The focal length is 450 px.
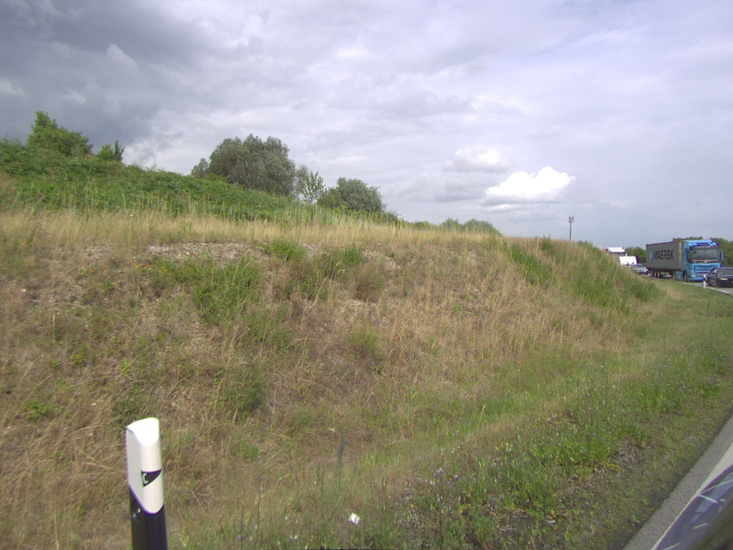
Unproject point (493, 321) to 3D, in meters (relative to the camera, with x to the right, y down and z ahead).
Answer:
(2.63, 0.94, 9.58)

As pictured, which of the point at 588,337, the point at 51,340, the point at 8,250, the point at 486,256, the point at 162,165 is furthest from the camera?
the point at 162,165

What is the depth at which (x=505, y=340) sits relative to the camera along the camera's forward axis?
368 inches

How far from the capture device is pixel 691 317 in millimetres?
14755

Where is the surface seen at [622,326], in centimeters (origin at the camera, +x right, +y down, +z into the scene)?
(673, 131, 1231)

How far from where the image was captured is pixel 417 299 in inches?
364

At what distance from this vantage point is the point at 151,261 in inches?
258

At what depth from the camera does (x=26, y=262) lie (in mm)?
5533

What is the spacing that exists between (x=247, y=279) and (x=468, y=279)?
20.3 ft

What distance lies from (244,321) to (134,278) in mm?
1523

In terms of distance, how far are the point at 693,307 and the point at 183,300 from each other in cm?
1927

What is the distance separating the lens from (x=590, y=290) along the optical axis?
49.6ft

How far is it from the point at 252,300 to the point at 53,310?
2475 mm

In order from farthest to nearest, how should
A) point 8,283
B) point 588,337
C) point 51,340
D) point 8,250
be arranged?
point 588,337 > point 8,250 > point 8,283 > point 51,340

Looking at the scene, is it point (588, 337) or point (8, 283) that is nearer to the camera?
point (8, 283)

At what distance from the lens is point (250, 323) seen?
244 inches

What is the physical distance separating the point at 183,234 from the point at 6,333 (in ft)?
12.6

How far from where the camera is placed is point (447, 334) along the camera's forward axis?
335 inches

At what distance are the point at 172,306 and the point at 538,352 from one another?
6918 millimetres

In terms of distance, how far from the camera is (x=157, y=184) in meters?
20.7

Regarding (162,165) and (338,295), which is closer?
(338,295)

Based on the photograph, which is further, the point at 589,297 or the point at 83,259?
the point at 589,297

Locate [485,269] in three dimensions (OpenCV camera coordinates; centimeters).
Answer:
(328, -14, 1271)
